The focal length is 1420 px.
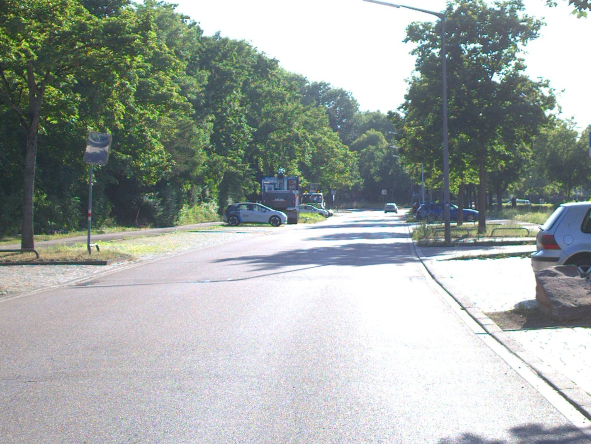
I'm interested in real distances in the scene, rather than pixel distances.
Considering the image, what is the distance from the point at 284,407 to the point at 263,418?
1.63 ft

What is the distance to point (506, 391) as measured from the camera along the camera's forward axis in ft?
38.4

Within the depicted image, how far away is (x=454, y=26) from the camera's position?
5860 cm

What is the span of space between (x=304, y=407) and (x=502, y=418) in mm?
1533

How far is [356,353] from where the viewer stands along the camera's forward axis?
48.5 feet

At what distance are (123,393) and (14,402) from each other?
0.92m

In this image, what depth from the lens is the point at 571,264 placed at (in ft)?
68.2

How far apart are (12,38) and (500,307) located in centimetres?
1088

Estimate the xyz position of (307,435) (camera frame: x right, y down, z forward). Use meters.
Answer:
(0.08, 1.40, 9.44)

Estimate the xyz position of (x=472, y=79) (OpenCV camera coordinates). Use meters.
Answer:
(7.13, -5.67, 57.03)

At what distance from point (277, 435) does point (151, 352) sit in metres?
5.58

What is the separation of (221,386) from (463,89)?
4633 cm

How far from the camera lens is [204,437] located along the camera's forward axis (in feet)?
30.7

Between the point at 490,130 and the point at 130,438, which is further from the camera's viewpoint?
the point at 490,130

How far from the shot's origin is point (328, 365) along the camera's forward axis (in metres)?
13.6

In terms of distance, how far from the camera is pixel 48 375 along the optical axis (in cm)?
1309

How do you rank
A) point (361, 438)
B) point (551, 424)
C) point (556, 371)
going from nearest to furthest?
1. point (361, 438)
2. point (551, 424)
3. point (556, 371)

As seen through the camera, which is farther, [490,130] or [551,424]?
[490,130]

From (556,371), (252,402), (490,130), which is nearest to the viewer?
(252,402)

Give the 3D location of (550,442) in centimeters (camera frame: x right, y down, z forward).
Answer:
(167, 143, 927)

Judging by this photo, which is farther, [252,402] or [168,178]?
[168,178]

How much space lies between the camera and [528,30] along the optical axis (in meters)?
57.6

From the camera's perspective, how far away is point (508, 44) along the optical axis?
57225 millimetres
